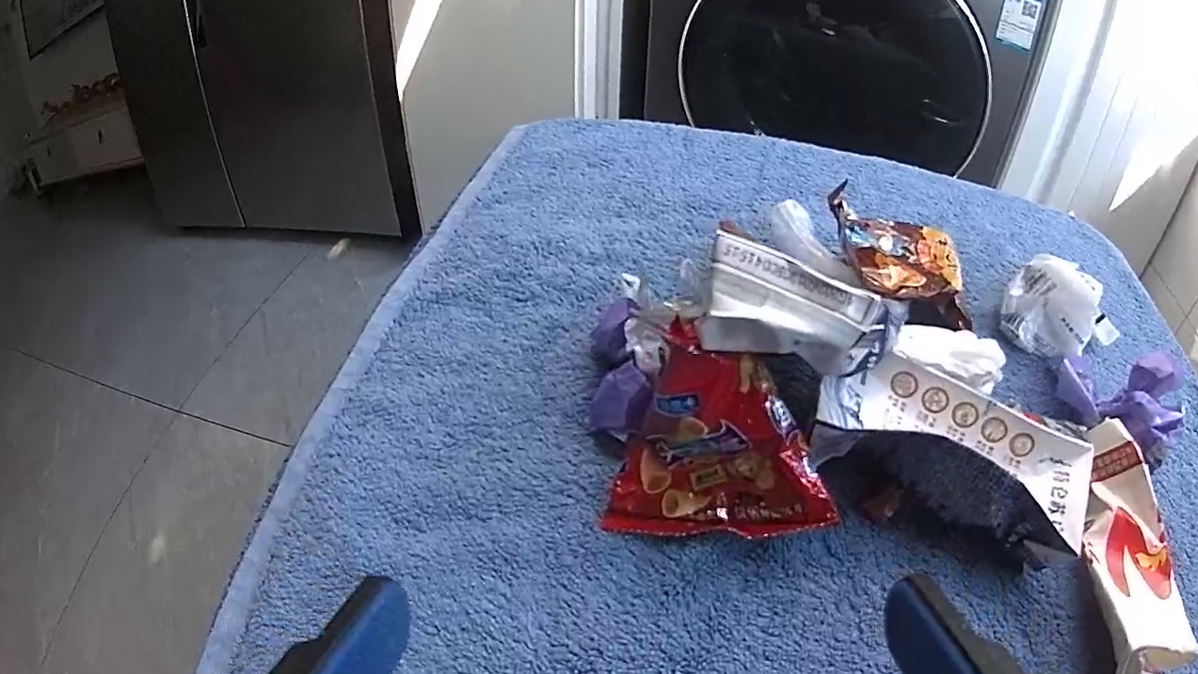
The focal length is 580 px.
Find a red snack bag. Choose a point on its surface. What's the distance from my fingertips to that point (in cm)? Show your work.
Where the fingertips would meet: pixel (647, 561), depth ~ 13.1 cm
Red snack bag: pixel (712, 464), depth ~ 20.7 cm
Ahead = object depth - fingertip depth = 20.7 - 13.1 = 7.6 cm
Right of the fingertips ~ 2.3 cm
Down from the fingertips ~ -1.6 cm
Straight-line distance = sqrt(ahead**2 + right**2 + down**2) = sqrt(7.6**2 + 2.3**2 + (-1.6)**2) = 8.1 cm
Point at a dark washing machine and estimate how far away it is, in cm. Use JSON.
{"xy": [844, 31], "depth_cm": 65.9}
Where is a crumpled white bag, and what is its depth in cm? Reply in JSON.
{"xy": [1051, 304], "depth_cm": 28.1}
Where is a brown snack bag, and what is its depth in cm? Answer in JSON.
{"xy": [905, 257], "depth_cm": 29.0}
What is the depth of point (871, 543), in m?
0.215
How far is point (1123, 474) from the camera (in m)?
0.203
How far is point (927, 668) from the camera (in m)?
0.088
